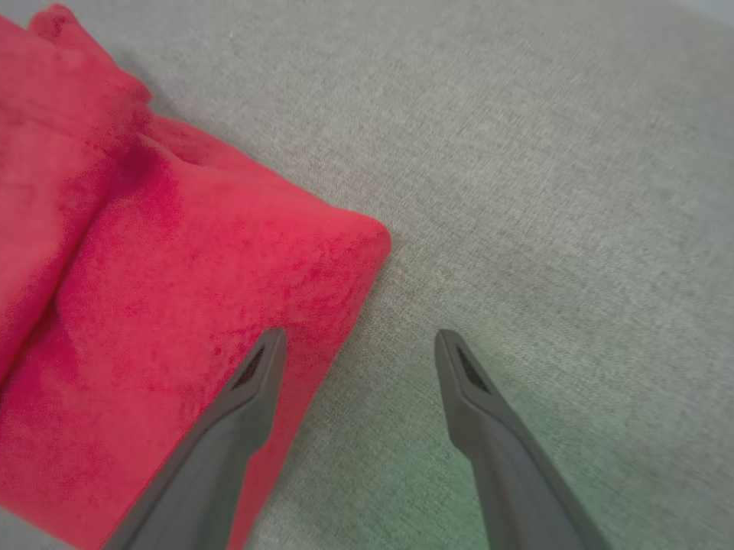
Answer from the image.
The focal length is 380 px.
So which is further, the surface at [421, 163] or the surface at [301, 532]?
the surface at [421, 163]
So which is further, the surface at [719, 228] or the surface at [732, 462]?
the surface at [719, 228]
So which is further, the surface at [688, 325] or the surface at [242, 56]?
the surface at [242, 56]
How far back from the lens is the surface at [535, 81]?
0.185 m
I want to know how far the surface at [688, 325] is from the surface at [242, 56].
0.233 m
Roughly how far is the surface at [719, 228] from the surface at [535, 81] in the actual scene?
0.101 m
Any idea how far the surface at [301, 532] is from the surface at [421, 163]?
0.151 m
